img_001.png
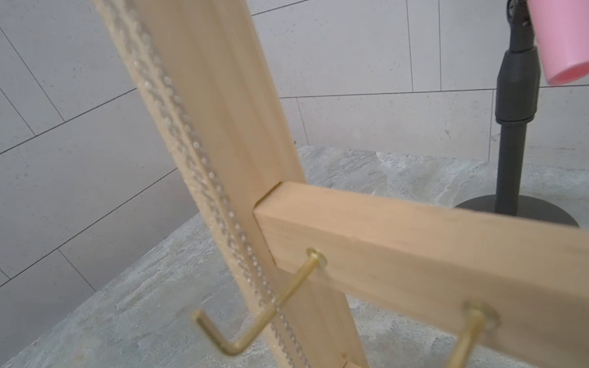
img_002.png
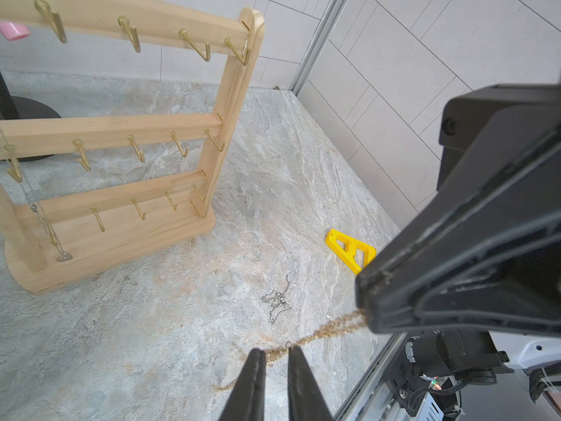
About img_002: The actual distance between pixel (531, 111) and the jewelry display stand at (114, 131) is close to 258 mm.
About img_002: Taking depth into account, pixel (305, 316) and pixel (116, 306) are 272 mm apart.
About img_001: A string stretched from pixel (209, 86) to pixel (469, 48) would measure 395 mm.
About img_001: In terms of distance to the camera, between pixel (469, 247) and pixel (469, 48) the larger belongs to pixel (469, 48).
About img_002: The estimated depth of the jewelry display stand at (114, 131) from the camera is 203 mm.
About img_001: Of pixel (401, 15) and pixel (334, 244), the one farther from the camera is pixel (401, 15).
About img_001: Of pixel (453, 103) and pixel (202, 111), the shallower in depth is pixel (202, 111).
